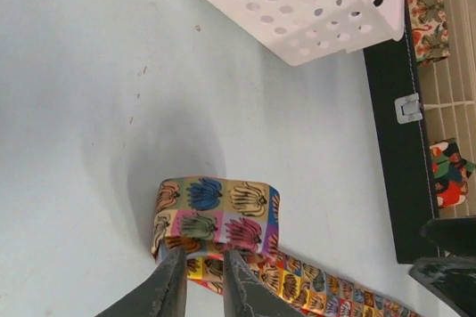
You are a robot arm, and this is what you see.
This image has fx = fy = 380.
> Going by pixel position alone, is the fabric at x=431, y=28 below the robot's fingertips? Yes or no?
No.
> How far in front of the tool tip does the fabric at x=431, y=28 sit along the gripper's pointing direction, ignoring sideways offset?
The fabric at x=431, y=28 is 11.8 in ahead.
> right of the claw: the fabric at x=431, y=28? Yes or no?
yes
